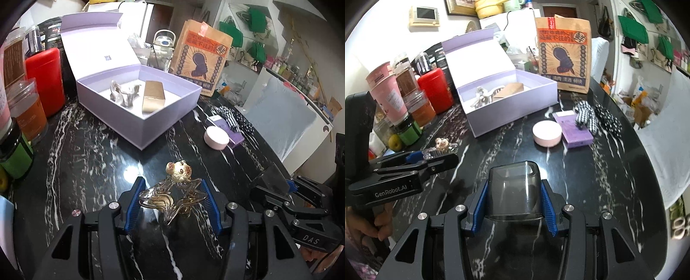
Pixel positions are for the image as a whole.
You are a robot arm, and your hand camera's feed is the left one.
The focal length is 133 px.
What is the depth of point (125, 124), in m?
0.195
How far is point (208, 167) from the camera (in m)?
0.214
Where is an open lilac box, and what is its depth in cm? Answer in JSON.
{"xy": [138, 121], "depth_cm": 17.4}
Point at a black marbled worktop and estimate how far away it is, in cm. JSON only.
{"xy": [90, 155], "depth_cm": 17.7}
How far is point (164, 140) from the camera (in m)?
0.235
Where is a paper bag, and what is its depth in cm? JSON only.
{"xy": [200, 58], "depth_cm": 32.9}
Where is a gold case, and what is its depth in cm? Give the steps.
Position in the image: (153, 99)
Endpoints: (143, 95), (165, 98)
Apparent size = √((165 - 143)² + (98 - 95)²) = 22 px
Real size ≈ 4.3 cm
Distance from the camera = focal length × real size / apparent size = 133 × 4.3 / 22 = 26.0 cm
